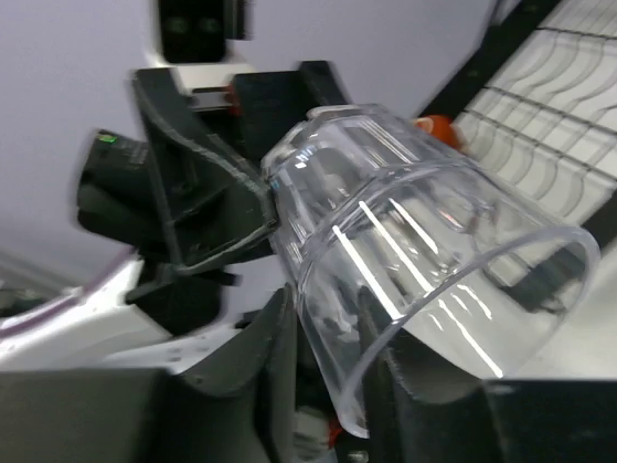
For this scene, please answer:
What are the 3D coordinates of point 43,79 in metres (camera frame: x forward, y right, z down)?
(0.505, -0.298, -0.172)

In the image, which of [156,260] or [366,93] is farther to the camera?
[366,93]

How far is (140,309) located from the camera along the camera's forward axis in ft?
1.130

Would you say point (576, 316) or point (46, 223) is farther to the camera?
point (46, 223)

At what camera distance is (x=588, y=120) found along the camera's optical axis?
42.0 centimetres

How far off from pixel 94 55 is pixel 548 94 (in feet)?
1.692

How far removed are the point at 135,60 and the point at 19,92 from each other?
13.1 centimetres

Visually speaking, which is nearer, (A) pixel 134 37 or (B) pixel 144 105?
(B) pixel 144 105

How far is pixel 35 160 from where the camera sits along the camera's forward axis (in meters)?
0.543

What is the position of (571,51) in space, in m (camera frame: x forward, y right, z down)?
(0.470, 0.295, -0.202)

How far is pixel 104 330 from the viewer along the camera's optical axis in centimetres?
36.5

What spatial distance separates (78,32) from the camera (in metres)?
0.498

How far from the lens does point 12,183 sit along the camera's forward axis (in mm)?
550

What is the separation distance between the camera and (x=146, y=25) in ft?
1.650

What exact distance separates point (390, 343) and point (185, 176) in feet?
0.405

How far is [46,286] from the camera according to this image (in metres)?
0.568

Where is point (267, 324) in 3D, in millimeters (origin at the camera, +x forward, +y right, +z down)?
(109, -10, 23)

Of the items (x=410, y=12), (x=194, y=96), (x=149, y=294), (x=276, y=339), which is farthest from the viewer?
(x=410, y=12)

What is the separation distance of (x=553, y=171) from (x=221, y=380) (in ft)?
1.467

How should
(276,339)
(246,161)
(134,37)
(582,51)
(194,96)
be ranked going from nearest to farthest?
(276,339) < (246,161) < (194,96) < (582,51) < (134,37)

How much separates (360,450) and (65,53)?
1.751 feet

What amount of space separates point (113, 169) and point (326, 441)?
352 mm

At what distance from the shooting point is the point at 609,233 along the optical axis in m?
0.317
